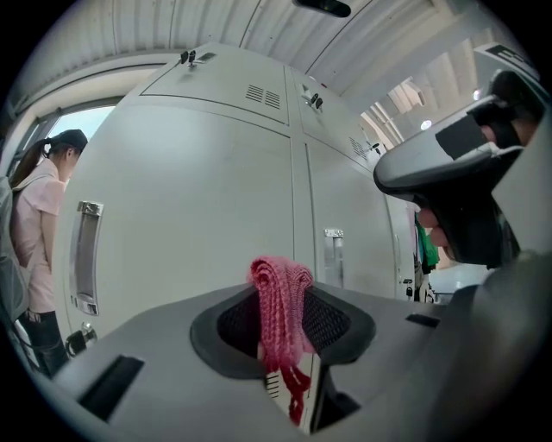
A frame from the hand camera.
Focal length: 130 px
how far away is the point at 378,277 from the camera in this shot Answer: Around 21.5 cm
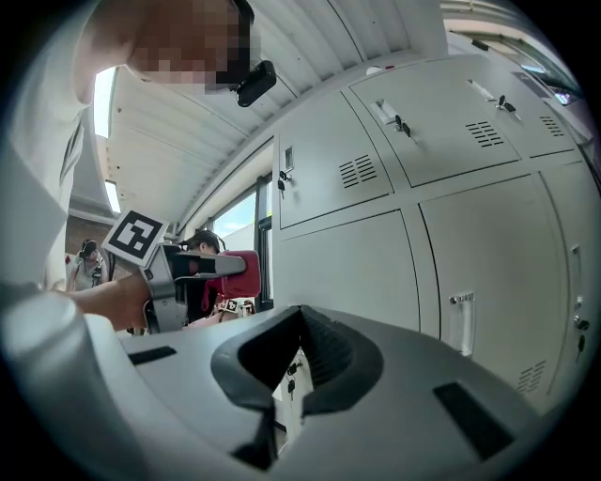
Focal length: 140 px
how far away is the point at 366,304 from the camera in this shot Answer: Around 20.3 cm
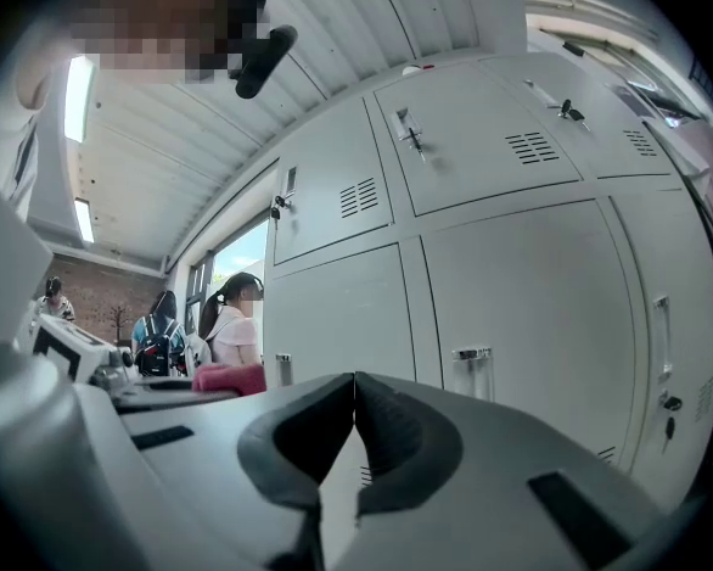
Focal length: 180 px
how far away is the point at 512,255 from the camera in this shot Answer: Around 17.5 cm
